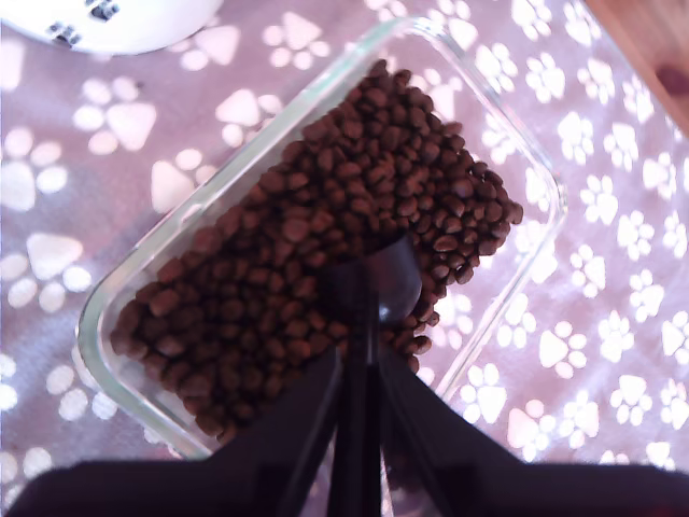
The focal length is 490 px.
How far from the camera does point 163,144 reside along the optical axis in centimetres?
21.3

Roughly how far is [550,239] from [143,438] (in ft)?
0.782

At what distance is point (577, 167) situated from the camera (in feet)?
1.024

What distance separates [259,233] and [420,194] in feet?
0.264

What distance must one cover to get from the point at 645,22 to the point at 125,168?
1.233ft

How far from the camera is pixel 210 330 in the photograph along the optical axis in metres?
0.179

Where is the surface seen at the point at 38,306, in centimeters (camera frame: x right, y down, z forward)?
(-12.1, 1.7, 18.8)

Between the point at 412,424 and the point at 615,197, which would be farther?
the point at 615,197

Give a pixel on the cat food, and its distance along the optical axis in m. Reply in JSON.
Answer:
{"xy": [279, 236], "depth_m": 0.189}

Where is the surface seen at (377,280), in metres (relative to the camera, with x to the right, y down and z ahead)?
(0.009, 0.007, 0.180)

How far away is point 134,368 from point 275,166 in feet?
0.290

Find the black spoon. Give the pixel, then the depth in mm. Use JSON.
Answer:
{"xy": [388, 282], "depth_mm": 182}

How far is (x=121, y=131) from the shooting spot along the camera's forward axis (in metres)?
0.207

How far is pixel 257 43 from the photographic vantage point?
236 mm

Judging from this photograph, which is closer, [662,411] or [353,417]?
[353,417]

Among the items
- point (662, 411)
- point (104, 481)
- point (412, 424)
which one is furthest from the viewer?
point (662, 411)

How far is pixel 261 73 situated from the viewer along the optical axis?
23.4 centimetres

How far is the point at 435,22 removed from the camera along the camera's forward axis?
0.918 feet

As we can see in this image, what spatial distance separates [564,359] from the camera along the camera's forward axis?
0.289 meters

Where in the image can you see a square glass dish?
[141, 259]
